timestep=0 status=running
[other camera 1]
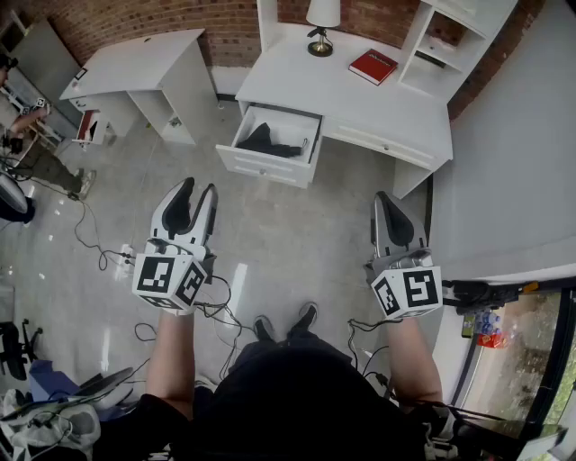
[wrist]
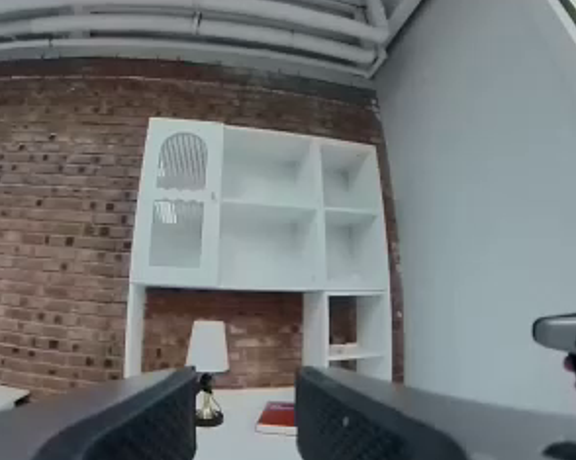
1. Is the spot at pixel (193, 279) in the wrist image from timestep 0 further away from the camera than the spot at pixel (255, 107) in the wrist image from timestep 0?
no
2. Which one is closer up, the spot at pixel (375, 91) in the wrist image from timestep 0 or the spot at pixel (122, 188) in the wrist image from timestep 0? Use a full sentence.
In the comparison between the spot at pixel (375, 91) in the wrist image from timestep 0 and the spot at pixel (122, 188) in the wrist image from timestep 0, the closer to the camera is the spot at pixel (122, 188) in the wrist image from timestep 0.
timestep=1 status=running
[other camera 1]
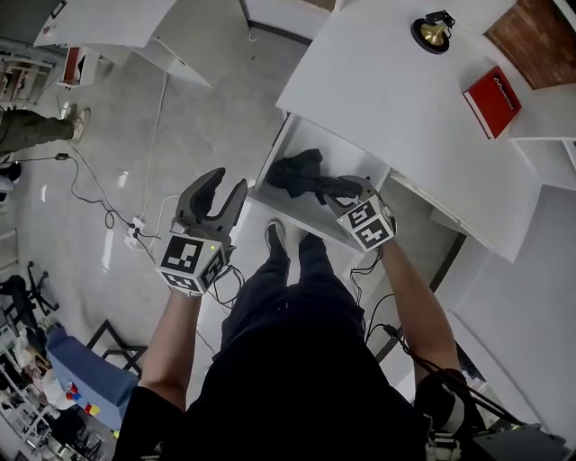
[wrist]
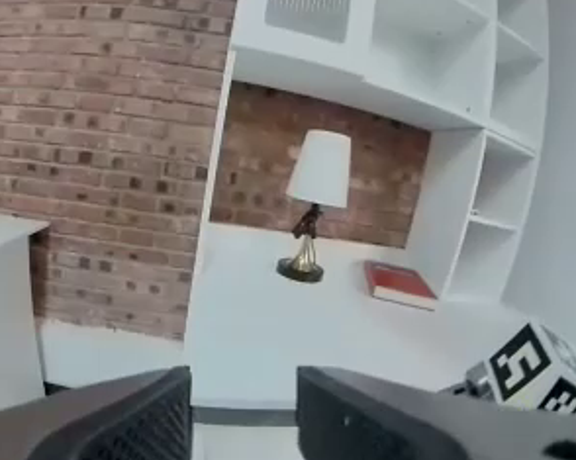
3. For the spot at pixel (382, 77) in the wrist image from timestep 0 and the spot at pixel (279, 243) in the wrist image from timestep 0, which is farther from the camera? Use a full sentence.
Looking at the spot at pixel (382, 77) in the wrist image from timestep 0 and the spot at pixel (279, 243) in the wrist image from timestep 0, the one further back is the spot at pixel (382, 77) in the wrist image from timestep 0.
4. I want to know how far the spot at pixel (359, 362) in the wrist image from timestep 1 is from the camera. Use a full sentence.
From where the picture was taken, the spot at pixel (359, 362) in the wrist image from timestep 1 is about 1.5 ft away.
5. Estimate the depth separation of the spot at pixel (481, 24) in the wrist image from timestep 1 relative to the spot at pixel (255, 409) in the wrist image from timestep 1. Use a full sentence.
Subtracting the depth of the spot at pixel (255, 409) in the wrist image from timestep 1 from that of the spot at pixel (481, 24) in the wrist image from timestep 1 gives 1.2 ft.
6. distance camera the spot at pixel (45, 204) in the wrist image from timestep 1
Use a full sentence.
Along the camera's viewing axis, the spot at pixel (45, 204) in the wrist image from timestep 1 is 2.6 ft out.
